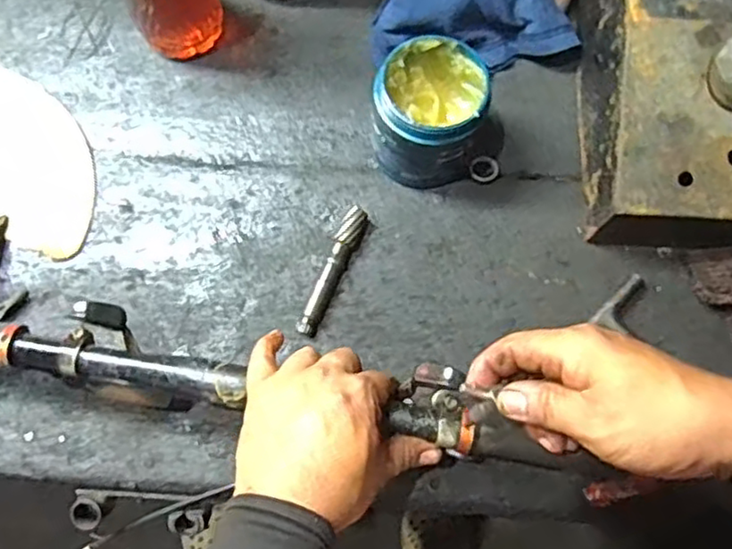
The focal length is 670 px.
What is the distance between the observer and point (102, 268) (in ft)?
1.923

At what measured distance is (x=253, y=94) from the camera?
24.92 inches

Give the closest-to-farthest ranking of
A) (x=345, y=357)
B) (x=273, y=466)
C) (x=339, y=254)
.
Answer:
(x=273, y=466)
(x=345, y=357)
(x=339, y=254)

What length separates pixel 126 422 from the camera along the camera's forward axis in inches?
21.92

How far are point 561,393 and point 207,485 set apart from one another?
1.001 ft

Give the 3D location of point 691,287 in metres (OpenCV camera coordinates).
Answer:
(0.276, 0.011, 0.588)

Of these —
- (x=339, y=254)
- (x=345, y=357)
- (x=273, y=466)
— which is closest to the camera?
(x=273, y=466)

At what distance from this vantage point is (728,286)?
566 millimetres

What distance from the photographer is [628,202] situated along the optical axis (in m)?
0.532

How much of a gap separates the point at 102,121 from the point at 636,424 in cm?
51.5

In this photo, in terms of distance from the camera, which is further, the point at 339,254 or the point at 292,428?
the point at 339,254

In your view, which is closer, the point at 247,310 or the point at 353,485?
the point at 353,485

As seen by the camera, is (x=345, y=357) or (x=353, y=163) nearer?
(x=345, y=357)

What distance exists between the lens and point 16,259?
585 mm

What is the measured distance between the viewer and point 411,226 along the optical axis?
0.600 meters

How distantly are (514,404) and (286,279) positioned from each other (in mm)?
249

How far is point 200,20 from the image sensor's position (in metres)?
0.595

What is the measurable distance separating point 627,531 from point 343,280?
0.909 metres

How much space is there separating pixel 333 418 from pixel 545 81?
39.3cm

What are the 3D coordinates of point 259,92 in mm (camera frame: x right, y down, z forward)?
(-102, -173, 634)

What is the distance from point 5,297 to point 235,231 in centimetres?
20.9

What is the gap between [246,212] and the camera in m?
0.602

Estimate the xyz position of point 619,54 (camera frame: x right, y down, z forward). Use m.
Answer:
(0.203, -0.178, 0.555)
